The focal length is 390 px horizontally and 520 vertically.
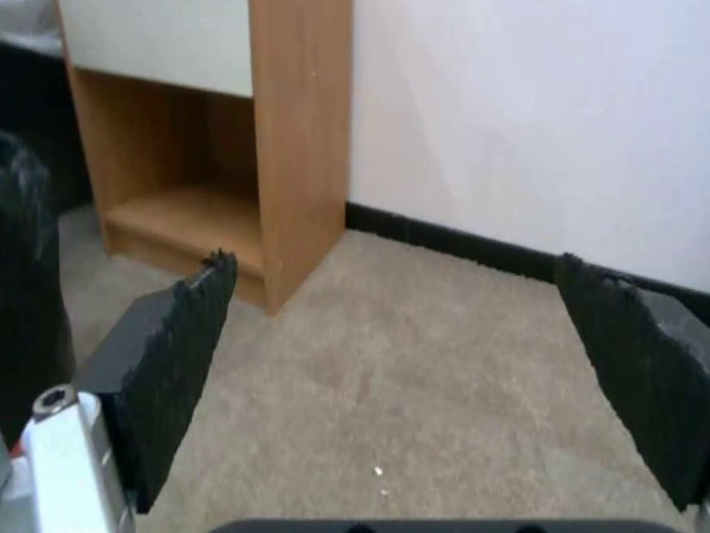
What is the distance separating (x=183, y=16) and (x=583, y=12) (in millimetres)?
613

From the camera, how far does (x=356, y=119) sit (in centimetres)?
83.3

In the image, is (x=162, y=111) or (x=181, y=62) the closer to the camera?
(x=181, y=62)

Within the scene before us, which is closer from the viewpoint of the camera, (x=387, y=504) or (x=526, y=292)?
(x=387, y=504)

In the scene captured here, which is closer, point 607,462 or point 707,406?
point 707,406

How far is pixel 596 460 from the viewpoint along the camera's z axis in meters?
0.468

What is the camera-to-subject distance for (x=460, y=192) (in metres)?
0.795

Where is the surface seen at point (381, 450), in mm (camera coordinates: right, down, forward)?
(33, 168, 473)

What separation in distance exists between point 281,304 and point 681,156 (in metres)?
0.696

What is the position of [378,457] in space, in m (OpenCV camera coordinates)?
(0.029, 0.172, 0.466)

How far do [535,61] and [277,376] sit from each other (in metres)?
0.582

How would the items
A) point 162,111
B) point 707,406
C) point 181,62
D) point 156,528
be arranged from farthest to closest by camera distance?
1. point 162,111
2. point 181,62
3. point 156,528
4. point 707,406

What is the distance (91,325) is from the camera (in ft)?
2.080

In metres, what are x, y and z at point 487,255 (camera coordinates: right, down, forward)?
(0.277, -0.017, 0.807)

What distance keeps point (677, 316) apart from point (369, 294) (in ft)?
2.107

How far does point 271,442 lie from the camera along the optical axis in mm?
478

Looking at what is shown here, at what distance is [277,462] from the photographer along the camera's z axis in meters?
0.457

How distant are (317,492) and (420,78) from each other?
0.587 metres

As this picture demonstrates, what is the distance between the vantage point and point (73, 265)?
763 mm

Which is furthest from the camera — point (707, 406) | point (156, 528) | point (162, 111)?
point (162, 111)

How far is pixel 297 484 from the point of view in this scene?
437 mm

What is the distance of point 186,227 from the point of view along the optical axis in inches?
29.43

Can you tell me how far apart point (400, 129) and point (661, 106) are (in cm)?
44.5
